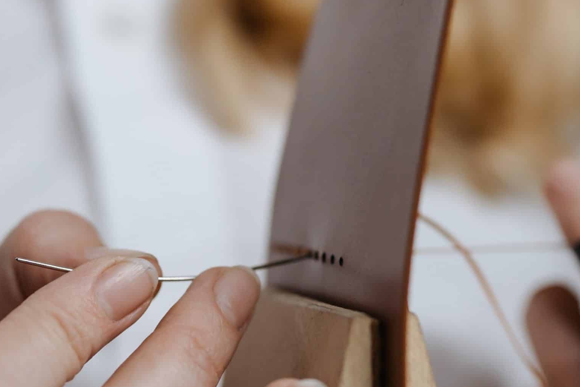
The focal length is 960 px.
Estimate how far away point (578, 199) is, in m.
0.203
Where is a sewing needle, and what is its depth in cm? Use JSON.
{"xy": [167, 280], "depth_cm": 16.1}
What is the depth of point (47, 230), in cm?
17.3
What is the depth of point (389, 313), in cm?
14.5
